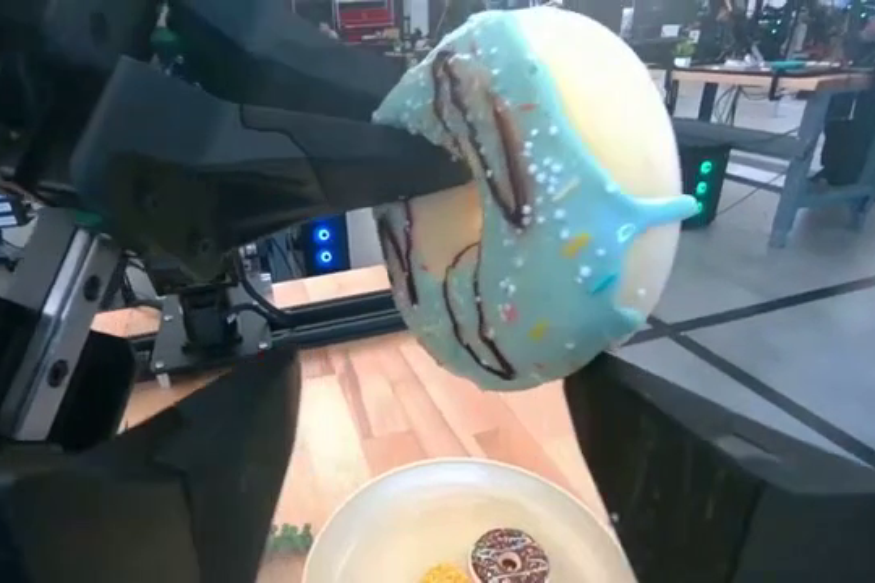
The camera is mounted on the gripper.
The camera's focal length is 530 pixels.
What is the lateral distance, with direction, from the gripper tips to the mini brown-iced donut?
0.065 metres to the right
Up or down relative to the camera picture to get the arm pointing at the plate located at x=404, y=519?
Down
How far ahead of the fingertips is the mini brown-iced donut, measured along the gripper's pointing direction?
0.153 metres
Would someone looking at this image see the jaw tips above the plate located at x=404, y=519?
Yes
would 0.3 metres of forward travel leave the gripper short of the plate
No
